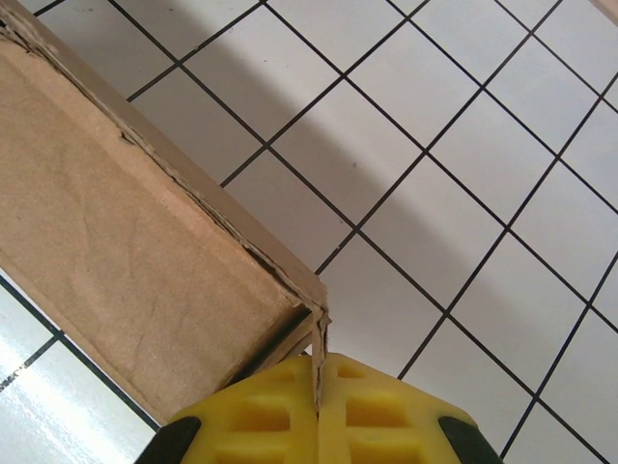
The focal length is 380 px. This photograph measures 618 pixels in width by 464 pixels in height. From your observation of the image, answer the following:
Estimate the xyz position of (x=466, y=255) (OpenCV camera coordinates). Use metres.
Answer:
(0.134, 0.017, 0.323)

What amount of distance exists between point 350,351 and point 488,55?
1.049ft

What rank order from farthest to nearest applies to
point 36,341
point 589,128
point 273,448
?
point 589,128, point 36,341, point 273,448

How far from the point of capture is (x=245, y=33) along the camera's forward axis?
330 millimetres

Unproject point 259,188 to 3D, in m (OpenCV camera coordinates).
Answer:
(-0.039, -0.038, 0.300)

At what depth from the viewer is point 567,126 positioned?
1.241 feet

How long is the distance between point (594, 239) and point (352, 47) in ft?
0.941

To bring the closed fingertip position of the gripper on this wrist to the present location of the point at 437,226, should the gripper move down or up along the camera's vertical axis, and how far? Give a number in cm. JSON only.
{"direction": "up", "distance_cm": 4.2}

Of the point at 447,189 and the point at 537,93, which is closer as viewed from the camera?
the point at 447,189

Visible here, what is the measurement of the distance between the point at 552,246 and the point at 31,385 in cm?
41.9

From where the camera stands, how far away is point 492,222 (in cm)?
33.5

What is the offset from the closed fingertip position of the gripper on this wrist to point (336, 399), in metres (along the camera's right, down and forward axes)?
(0.003, -0.005, -0.024)

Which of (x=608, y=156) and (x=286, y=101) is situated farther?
(x=608, y=156)

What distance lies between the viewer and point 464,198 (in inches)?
13.20

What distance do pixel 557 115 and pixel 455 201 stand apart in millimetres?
159

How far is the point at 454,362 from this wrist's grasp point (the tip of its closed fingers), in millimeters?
244

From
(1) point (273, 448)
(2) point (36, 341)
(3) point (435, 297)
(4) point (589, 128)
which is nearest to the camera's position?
(1) point (273, 448)

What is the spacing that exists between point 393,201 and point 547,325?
17.0 centimetres

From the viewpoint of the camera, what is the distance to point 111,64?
0.299 meters

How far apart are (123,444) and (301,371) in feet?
0.738

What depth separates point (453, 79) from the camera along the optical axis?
1.191 feet

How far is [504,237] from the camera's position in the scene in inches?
13.16

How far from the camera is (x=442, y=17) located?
1.242 ft

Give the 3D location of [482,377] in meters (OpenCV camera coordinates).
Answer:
(0.138, 0.112, 0.301)

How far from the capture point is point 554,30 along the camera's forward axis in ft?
1.330

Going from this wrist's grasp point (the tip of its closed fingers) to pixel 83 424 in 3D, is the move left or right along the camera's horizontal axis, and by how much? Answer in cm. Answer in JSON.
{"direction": "left", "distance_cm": 14.5}

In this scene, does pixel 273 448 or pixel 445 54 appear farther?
pixel 445 54
